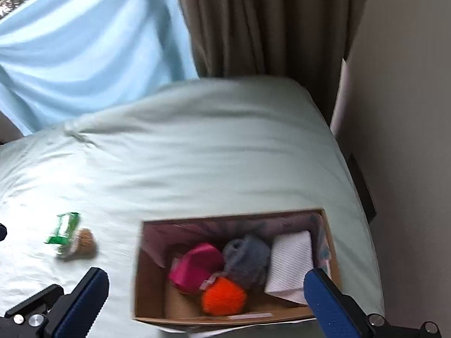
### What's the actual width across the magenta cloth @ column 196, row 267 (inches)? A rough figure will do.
Around 2in

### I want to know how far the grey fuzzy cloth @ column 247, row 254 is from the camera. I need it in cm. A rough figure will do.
Around 35cm

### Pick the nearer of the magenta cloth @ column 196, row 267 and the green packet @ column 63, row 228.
The magenta cloth

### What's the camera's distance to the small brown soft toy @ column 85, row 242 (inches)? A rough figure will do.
Around 19in

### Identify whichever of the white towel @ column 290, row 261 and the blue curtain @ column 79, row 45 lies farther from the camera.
The blue curtain

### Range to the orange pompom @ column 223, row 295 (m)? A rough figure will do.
Around 0.34m

